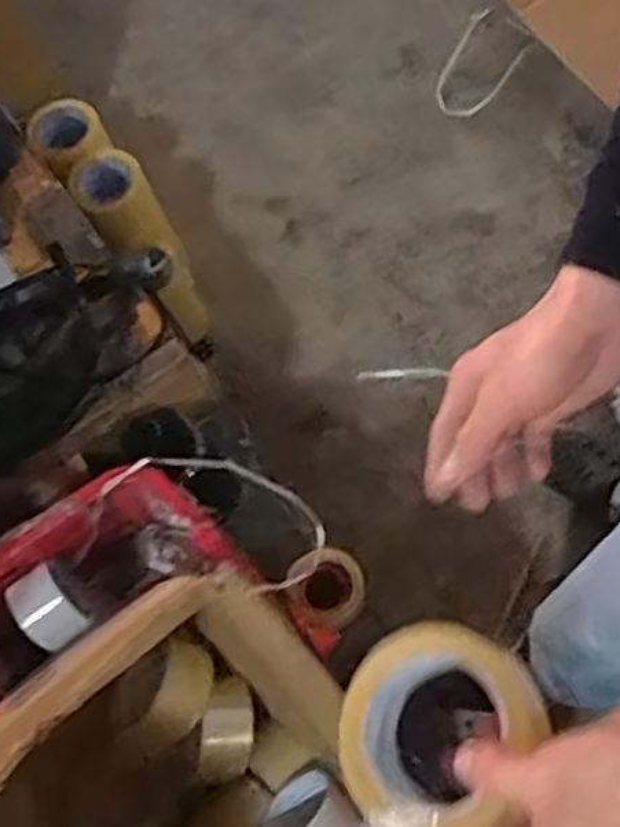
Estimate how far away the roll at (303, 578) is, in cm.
123.1
